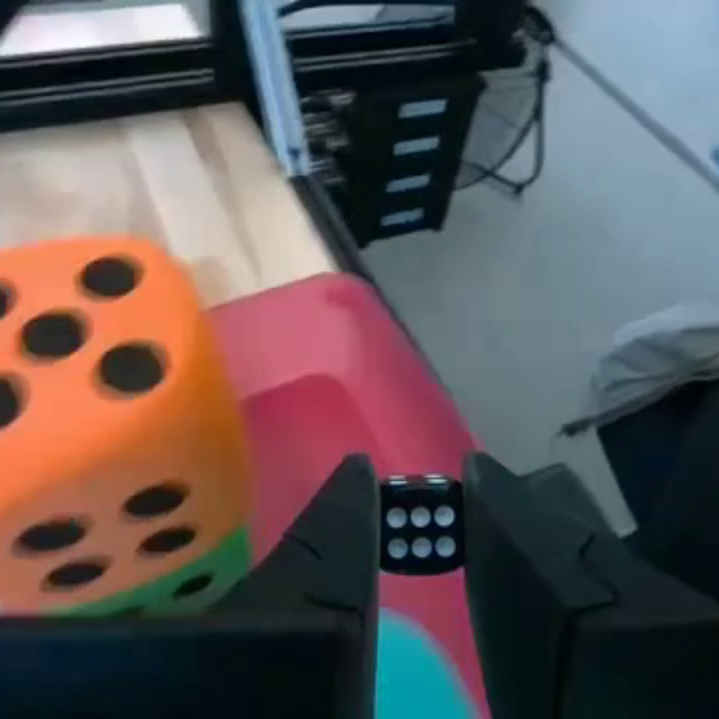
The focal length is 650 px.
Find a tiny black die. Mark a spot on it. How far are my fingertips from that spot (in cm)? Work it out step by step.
Where the fingertips would meet: pixel (423, 478), depth ~ 11.0 cm
Tiny black die: pixel (416, 530), depth ~ 9.7 cm
Forward = object depth - fingertip depth = 9.7 - 11.0 = -1.3 cm
Right of the fingertips ~ -0.2 cm
Down from the fingertips ~ 0.6 cm
Distance = sqrt(forward**2 + right**2 + down**2) = sqrt((-1.3)**2 + (-0.2)**2 + 0.6**2) = 1.4 cm
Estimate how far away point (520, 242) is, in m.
1.691
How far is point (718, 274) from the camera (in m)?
1.709
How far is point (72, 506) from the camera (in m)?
0.152
